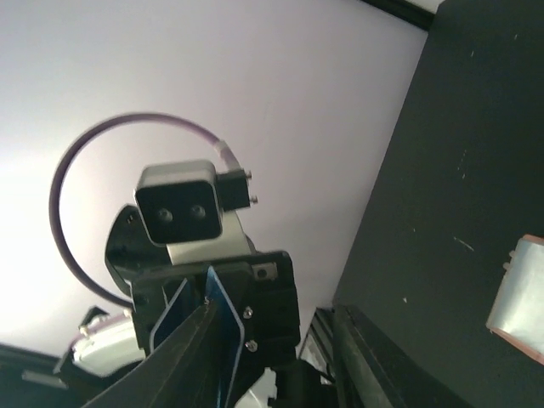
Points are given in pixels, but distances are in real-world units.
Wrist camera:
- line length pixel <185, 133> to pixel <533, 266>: 64.2 cm
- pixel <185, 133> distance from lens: 73.3 cm
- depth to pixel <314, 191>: 78.6 cm
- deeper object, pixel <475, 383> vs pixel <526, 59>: Pixel <526, 59>
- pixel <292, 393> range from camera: 46.3 cm
